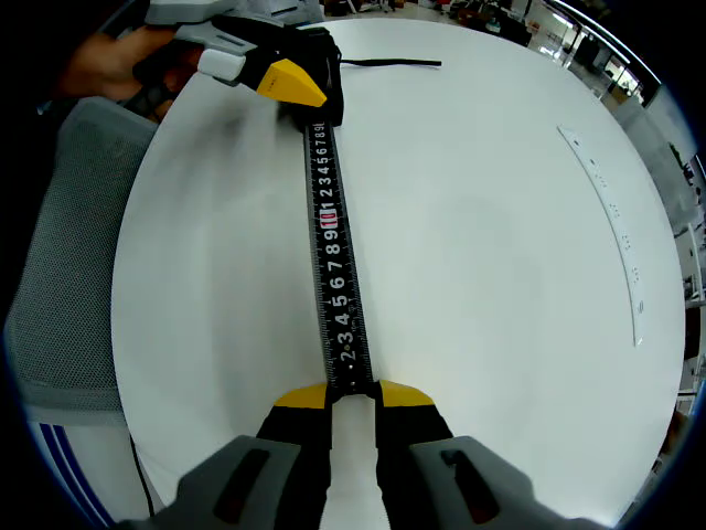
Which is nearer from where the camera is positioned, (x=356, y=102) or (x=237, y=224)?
(x=237, y=224)

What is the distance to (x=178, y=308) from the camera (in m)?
0.14

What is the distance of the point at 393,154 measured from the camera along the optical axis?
159 millimetres

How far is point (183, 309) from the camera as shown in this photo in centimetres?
14.2

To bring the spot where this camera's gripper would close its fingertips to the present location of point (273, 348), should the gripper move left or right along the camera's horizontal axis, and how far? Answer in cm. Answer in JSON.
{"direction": "left", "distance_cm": 5.3}

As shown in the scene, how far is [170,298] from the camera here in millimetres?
144

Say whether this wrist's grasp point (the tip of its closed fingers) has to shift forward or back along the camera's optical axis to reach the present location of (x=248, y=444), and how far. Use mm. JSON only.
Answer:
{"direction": "back", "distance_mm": 73}

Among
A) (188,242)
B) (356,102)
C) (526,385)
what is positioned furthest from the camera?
(356,102)

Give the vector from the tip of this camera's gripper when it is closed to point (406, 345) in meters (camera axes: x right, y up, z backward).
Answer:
(0.027, 0.021, -0.002)

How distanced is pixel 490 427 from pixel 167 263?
277 mm

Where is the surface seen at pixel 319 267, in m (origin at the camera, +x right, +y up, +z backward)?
(-0.018, 0.003, -0.124)

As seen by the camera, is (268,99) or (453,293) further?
(268,99)

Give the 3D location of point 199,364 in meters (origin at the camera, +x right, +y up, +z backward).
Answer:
(-0.111, -0.065, -0.131)

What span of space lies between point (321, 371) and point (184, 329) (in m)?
0.11

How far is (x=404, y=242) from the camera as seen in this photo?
0.464 ft

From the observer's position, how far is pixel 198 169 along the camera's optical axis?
0.17 meters

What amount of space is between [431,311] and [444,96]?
219mm

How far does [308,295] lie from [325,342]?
0.04 metres

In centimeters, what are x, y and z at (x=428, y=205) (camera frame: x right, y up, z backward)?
(5.1, 4.6, -14.6)

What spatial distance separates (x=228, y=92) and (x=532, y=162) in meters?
0.38

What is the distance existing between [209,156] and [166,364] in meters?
0.20

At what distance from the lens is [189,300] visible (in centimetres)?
14.3

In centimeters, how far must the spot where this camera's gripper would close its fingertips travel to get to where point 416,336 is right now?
4.2

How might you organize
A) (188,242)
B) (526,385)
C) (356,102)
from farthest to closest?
(356,102)
(188,242)
(526,385)

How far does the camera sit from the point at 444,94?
17.8 centimetres

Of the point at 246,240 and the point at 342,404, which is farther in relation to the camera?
the point at 246,240

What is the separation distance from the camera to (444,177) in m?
0.15
